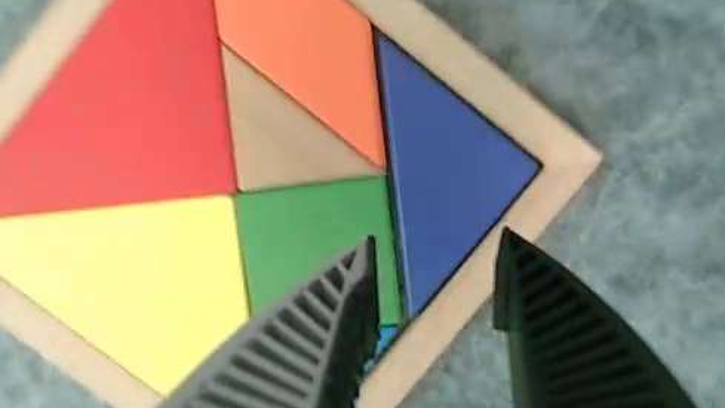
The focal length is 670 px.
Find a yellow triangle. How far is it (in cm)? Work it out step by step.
Location: (143, 279)
Endpoints: (104, 208), (121, 365)
Size in pixels = √((121 − 104)² + (365 − 208)²) = 158 px
True size ≈ 3.6 cm
Distance from the camera = focal length × true size / size in pixels = 670 × 3.6 / 158 = 15.3 cm
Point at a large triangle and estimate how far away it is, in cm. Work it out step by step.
Location: (458, 171)
Endpoints: (394, 175), (532, 158)
Size in pixels = √((532 − 394)² + (175 − 158)²) = 139 px
True size ≈ 3.1 cm
Distance from the camera = focal length × true size / size in pixels = 670 × 3.1 / 139 = 14.9 cm
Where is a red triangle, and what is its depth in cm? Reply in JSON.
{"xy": [126, 126], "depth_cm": 14.8}
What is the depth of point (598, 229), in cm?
14.7
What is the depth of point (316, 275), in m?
0.108
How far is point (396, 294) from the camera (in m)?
0.153
